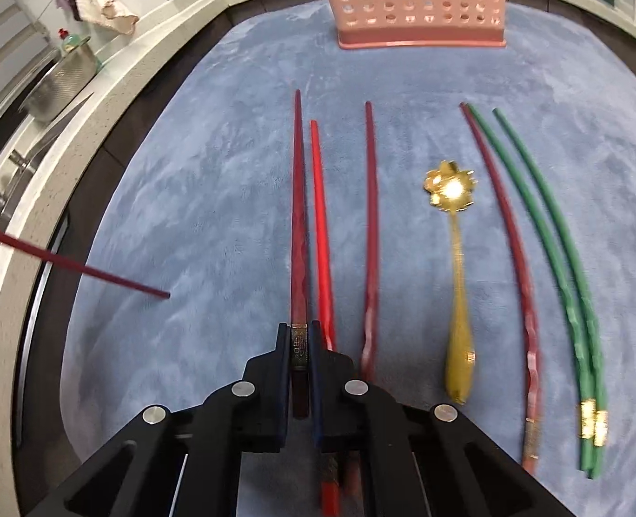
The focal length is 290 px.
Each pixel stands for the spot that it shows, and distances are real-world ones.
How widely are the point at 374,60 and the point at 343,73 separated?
0.114 feet

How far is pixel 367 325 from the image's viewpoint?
0.419 feet

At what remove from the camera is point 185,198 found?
7.89 inches

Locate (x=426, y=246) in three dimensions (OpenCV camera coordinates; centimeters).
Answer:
(5.4, -0.6, 13.7)

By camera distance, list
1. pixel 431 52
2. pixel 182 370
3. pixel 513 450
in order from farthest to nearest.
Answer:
pixel 431 52 → pixel 182 370 → pixel 513 450

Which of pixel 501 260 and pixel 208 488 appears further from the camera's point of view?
pixel 501 260

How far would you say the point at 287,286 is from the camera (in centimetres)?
14.8

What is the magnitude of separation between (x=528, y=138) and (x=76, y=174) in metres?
0.434

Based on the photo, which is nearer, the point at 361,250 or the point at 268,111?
the point at 361,250

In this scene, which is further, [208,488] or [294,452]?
[294,452]

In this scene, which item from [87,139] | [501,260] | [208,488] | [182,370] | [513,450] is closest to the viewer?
[208,488]

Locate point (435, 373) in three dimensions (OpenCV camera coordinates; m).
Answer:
(0.052, 0.050, 0.112)

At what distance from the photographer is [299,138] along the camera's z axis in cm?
19.2

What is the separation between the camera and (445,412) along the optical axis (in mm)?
62

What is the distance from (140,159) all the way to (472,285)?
0.315 metres

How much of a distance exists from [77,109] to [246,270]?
0.475 meters

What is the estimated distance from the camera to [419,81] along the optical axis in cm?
19.0

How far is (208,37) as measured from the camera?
0.442 m

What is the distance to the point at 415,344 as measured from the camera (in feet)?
0.395

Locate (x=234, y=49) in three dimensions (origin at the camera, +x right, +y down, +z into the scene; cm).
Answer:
(-11.2, -29.5, 31.4)

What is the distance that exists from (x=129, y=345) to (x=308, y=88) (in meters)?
0.246

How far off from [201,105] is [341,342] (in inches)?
10.81

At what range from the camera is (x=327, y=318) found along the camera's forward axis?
13.3 cm
